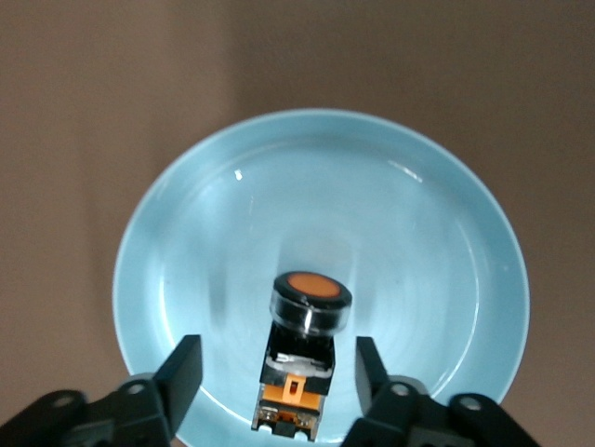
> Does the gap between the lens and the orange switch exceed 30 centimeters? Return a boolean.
false
